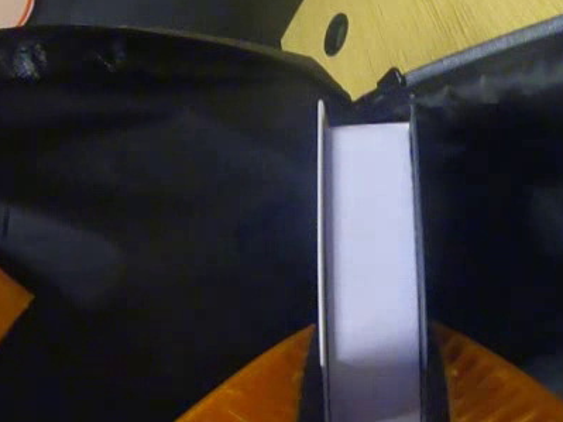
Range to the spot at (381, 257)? ~5.2in
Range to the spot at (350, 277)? ~5.2in
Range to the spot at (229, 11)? ~23.1in
